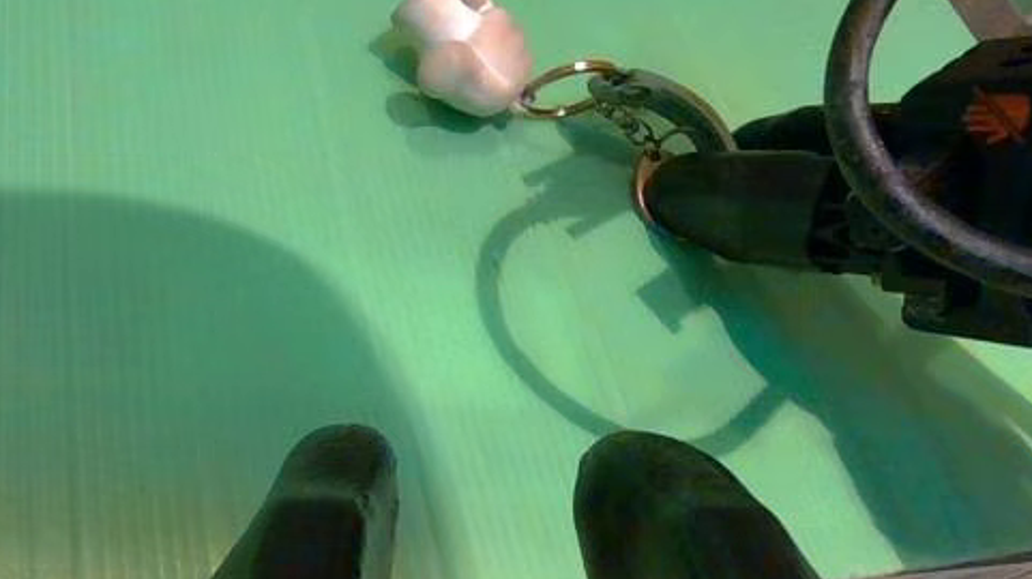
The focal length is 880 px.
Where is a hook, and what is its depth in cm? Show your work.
Location: (460, 41)
Endpoints: (418, 87), (506, 12)
Span in pixels = √((506 − 418)² + (87 − 12)²) = 116 px
Real span ≈ 2.7 cm
Distance = focal length × real span ÷ span in pixels = 880 × 2.7 ÷ 116 = 20.5 cm
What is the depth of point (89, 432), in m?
0.15
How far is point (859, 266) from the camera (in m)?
0.20
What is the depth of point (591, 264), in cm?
21.9
